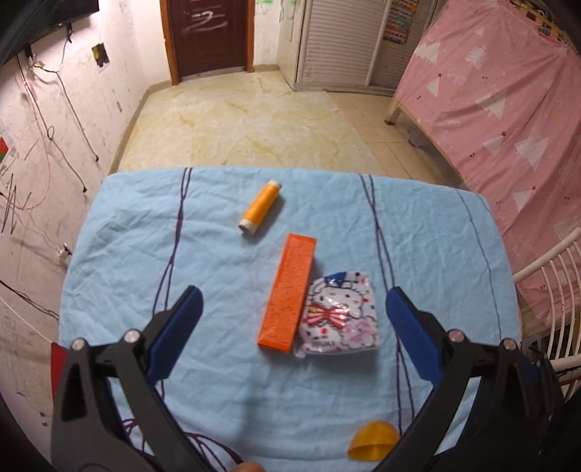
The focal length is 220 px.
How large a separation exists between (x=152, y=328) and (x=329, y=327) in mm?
110

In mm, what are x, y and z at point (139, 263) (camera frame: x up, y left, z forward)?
(-33, 148, 176)

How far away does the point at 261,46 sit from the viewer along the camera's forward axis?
1.753 metres

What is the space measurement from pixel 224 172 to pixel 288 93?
1926 millimetres

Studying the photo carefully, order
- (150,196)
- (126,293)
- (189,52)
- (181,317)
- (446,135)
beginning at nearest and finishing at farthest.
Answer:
(181,317), (126,293), (150,196), (446,135), (189,52)

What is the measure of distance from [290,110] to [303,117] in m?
0.132

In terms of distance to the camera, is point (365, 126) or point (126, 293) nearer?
point (126, 293)

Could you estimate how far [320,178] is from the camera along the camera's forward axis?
0.245 m

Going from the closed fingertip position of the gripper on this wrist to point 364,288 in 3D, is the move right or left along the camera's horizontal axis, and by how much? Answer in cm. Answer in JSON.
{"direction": "right", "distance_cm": 5.4}

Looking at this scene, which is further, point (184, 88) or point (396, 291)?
point (184, 88)

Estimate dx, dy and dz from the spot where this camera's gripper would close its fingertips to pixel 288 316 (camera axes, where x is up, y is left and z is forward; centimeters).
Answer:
(-2.7, 0.4, 2.0)

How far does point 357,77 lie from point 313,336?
236.1 centimetres

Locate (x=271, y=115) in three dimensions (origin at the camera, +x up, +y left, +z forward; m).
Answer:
(0.873, 0.171, 1.556)

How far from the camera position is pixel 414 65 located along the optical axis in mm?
1139

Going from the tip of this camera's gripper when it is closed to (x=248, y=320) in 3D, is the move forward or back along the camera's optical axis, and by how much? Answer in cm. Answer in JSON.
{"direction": "forward", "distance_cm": 3.7}

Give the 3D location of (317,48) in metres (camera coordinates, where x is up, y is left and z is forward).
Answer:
(1.541, -0.196, 1.437)

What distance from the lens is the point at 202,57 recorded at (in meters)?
1.681

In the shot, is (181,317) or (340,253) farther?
(340,253)

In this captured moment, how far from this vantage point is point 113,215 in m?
0.191

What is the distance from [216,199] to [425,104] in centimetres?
166.6

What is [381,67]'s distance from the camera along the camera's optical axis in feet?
5.616

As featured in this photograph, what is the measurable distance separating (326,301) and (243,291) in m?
0.070

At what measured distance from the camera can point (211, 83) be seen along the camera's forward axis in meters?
1.813

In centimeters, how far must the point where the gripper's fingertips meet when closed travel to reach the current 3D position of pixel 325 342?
4.7

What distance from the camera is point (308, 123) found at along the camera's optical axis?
1542mm

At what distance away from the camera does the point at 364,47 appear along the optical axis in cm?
146.7

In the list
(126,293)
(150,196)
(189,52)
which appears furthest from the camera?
(189,52)
